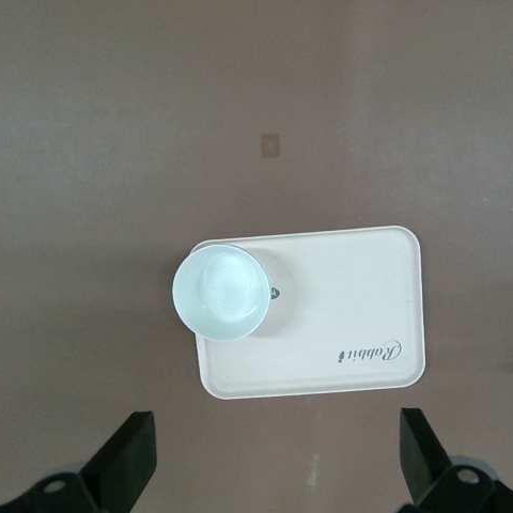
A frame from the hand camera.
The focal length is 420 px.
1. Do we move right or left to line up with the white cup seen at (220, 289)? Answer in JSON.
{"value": "left"}
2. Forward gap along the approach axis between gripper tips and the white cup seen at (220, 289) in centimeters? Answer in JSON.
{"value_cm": 38.0}
